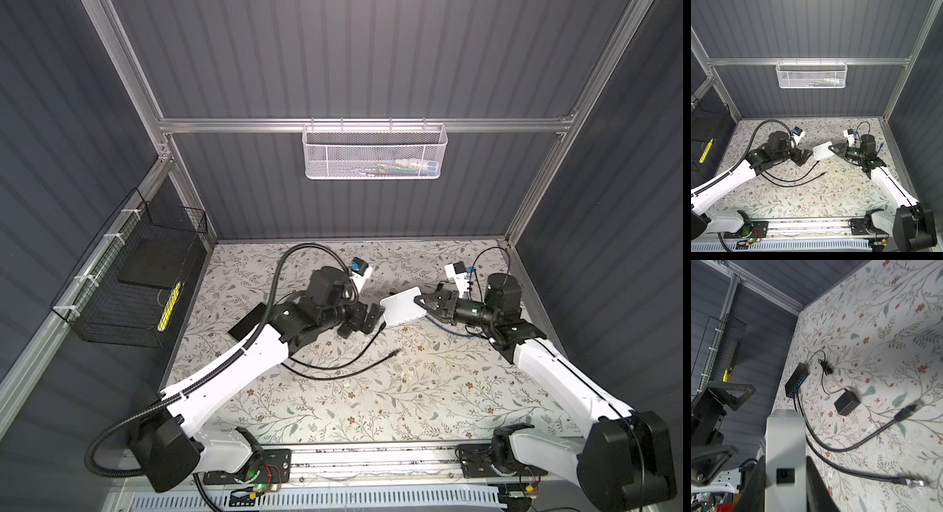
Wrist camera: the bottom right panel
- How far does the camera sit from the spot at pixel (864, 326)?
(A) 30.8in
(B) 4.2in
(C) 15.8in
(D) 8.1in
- C
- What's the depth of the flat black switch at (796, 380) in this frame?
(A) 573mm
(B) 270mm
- A
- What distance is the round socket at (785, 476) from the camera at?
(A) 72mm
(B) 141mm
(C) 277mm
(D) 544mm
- A
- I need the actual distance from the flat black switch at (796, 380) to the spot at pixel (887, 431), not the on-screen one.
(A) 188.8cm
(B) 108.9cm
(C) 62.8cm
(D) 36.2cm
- D
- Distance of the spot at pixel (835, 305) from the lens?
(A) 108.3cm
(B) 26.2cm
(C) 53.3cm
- C
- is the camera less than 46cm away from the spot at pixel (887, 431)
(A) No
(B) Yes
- B
